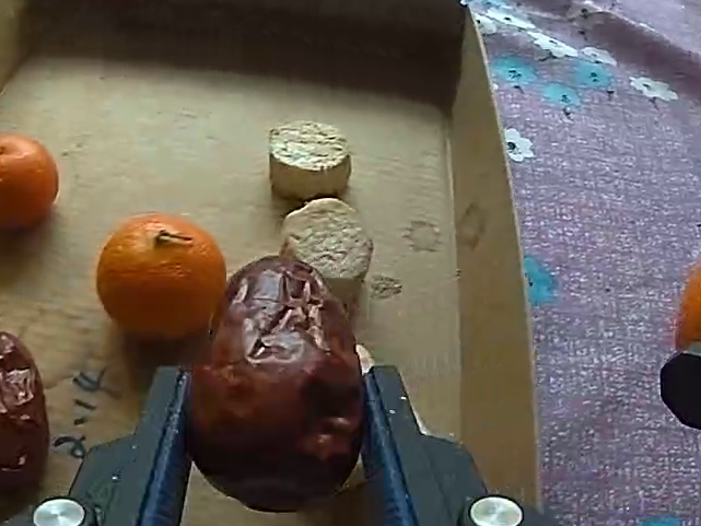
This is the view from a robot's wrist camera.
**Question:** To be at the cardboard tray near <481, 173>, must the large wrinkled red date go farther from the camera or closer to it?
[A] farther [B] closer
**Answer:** [A]

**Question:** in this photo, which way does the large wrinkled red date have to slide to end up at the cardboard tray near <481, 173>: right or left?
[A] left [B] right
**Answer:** [B]

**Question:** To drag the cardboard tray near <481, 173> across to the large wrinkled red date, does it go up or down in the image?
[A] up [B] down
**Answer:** [B]

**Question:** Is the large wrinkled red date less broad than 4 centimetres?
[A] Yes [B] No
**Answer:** [A]

